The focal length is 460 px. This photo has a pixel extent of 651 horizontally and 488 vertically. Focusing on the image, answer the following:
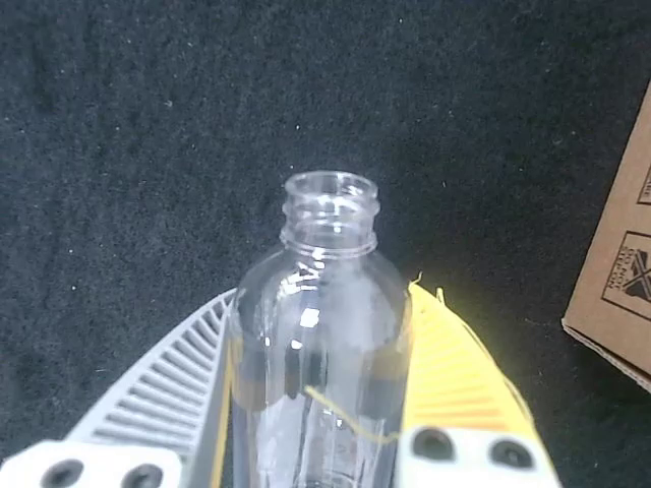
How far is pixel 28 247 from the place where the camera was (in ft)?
0.526

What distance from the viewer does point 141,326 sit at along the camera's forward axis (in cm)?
16.4

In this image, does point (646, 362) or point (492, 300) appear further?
point (492, 300)

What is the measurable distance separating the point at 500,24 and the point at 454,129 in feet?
0.117

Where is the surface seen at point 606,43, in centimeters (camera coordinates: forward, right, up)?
(15.1, 9.6, 6.4)

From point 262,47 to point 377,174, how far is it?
0.056 m

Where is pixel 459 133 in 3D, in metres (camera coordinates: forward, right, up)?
(0.155, 0.049, 0.035)

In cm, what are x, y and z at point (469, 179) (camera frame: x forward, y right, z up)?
(15.7, 5.3, 2.0)

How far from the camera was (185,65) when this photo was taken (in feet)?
0.496

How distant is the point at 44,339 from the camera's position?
6.50 inches

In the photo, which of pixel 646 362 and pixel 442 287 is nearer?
pixel 646 362

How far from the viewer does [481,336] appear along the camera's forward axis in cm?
16.5

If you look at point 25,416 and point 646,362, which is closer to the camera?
point 646,362

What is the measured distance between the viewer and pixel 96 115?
153 mm

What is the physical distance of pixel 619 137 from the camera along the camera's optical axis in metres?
0.155

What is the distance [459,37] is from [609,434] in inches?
6.01

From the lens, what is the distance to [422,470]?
0.071 meters

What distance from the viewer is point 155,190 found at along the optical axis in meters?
0.157

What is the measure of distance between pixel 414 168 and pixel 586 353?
9.1 centimetres

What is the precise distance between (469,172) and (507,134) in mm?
17

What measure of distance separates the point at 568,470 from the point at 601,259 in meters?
0.081
